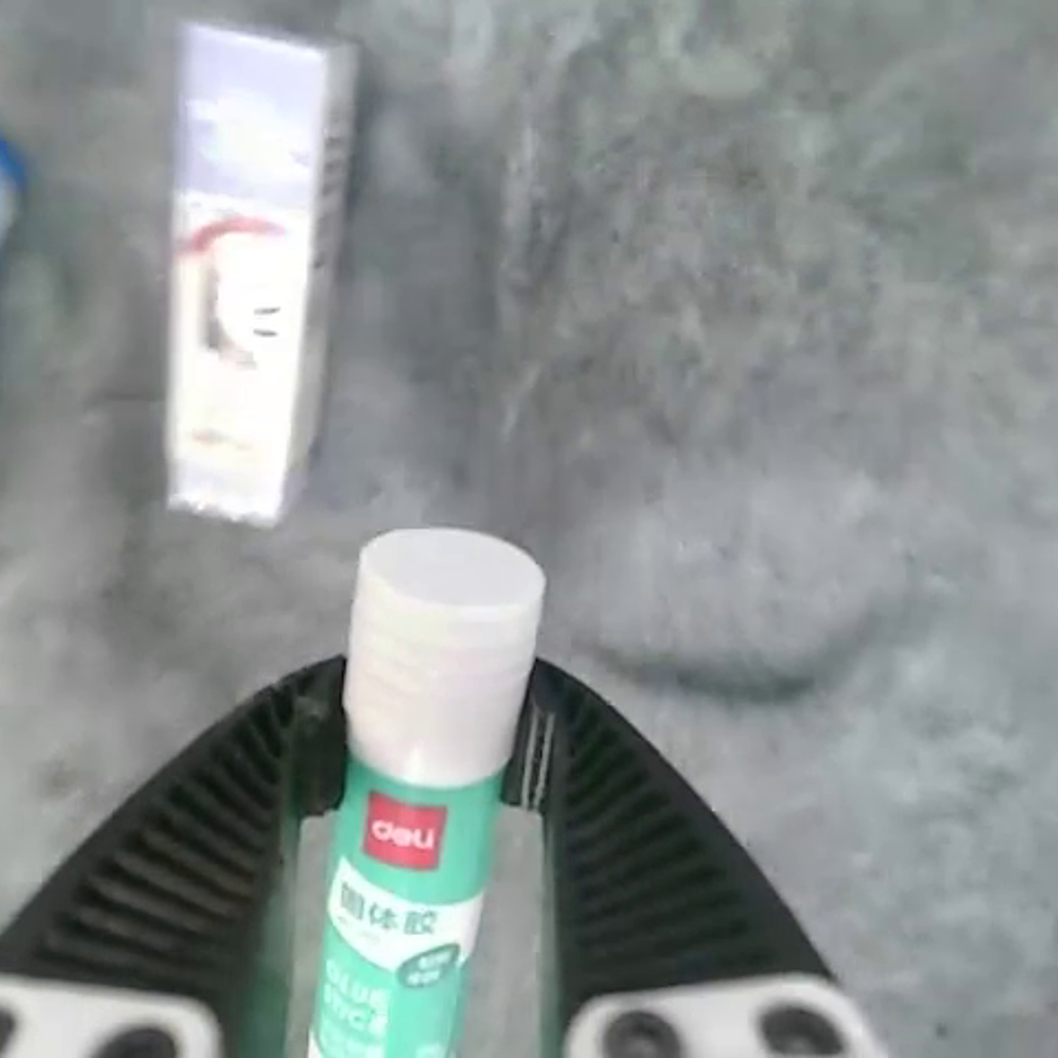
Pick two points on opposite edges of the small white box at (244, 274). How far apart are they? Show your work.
Physical size ≈ 2.0 cm
Endpoints: (170, 271), (329, 279)
Apparent size = √((329 - 170)² + (279 - 271)²) = 159 px
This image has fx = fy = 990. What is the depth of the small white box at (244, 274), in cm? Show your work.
Distance from the camera = focal length · physical size / apparent size = 990 · 2.0 / 159 = 12.5 cm
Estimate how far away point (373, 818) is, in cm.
11.8
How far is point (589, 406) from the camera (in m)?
0.144
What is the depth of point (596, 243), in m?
0.133
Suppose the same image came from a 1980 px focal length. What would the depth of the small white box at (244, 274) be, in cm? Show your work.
Distance from the camera = focal length · physical size / apparent size = 1980 · 2.0 / 159 = 24.9 cm
